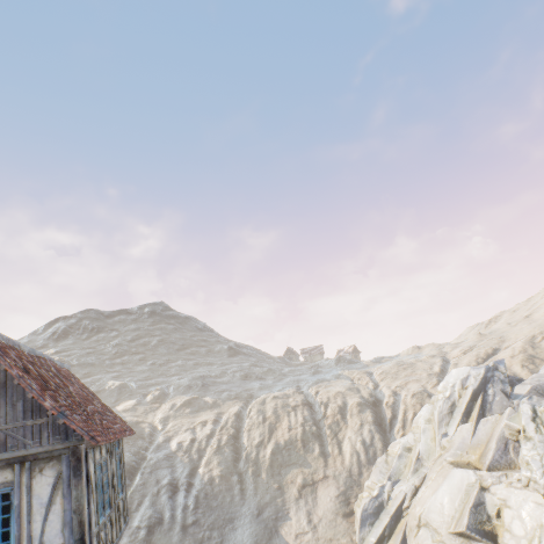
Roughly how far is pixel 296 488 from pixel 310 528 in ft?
15.5

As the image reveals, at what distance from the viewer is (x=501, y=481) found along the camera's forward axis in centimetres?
2084

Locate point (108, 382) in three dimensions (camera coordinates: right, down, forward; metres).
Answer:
(-30.31, 20.91, 66.07)

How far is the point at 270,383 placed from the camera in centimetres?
6509

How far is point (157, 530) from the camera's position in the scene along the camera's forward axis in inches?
1082

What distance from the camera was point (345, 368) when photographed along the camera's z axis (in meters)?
70.5

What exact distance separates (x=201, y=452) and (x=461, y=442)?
26.1 metres

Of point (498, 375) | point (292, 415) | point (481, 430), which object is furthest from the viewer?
point (292, 415)

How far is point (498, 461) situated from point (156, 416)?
141ft

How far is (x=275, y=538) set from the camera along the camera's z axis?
2612 cm

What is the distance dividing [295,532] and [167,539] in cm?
993

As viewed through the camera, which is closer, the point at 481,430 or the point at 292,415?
the point at 481,430

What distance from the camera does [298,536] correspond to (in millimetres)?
26166

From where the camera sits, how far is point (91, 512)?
766cm

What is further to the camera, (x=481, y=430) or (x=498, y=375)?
(x=498, y=375)

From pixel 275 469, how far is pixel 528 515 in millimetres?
21722

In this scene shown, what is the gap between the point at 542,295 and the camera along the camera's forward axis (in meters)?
64.6

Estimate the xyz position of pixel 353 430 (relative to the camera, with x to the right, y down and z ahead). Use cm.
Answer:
(848, 1699, 3762)

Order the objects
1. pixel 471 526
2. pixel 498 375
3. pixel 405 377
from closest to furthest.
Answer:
pixel 471 526 < pixel 498 375 < pixel 405 377

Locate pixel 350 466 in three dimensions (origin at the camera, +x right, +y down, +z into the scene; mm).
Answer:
(7261, 18268, 32769)

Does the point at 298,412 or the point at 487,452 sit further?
the point at 298,412

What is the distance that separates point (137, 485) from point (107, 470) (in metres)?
28.2

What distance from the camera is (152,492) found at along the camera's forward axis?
1252 inches
